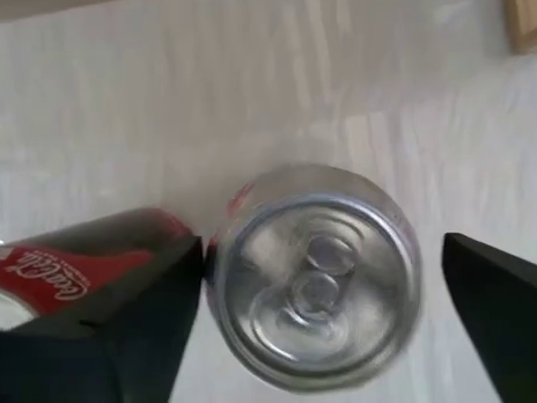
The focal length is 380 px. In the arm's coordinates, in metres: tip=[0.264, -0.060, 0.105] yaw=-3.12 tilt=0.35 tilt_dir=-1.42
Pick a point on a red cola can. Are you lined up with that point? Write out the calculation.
Red cola can: at (0, 280)
Spot straight below the gripper: (324, 256)
Error right in the image ~ -0.086 m
Error up in the image ~ -0.005 m
Image right, in the arm's axes = (cos(yaw), sin(yaw)) = (cos(-3.12), sin(-3.12)) = (-1.000, -0.022)
Image up, in the arm's axes = (-sin(yaw), cos(yaw)) = (0.022, -1.000)
Move = error right * image right + error up * image up = -0.086 * (-1.000, -0.022) + (-0.005) * (0.022, -1.000) = (0.086, 0.007) m
New position = tip + move = (0.264, -0.060) + (0.086, 0.007) = (0.350, -0.053) m
Distance to move = sqrt(0.086**2 + 0.007**2) = 0.086 m
Lined up (within 0.02 m)? 0.086 >= 0.02, so no
